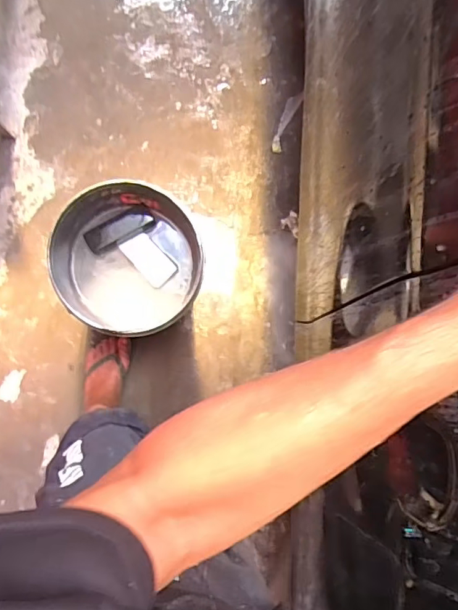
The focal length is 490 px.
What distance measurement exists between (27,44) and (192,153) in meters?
0.48

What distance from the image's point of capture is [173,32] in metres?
1.27

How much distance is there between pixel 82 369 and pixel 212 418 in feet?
3.41

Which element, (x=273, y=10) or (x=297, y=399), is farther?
(x=273, y=10)

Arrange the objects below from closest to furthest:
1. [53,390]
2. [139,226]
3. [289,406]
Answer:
[289,406] < [139,226] < [53,390]

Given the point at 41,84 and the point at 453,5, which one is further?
the point at 41,84

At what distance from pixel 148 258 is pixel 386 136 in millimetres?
670

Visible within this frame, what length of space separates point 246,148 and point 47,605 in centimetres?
122.5

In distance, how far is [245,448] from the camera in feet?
0.81

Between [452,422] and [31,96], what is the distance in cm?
124.3

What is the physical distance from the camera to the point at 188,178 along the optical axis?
126.9 centimetres

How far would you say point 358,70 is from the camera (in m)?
0.56

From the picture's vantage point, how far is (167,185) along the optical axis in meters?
1.26

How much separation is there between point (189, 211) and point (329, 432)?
1.04m

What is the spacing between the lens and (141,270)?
106.4 cm

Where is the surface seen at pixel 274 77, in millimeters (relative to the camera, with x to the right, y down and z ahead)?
(115, -580, 1290)

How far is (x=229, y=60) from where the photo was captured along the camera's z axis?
1.28 metres

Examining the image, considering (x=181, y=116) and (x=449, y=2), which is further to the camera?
(x=181, y=116)

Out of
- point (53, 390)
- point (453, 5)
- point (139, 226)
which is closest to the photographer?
point (453, 5)

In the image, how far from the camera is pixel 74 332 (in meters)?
1.22

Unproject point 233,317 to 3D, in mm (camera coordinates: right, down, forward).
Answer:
(10, 32, 1256)

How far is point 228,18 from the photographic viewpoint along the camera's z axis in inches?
50.58

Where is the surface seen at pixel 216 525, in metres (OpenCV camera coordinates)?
(-0.007, 0.118, 0.257)
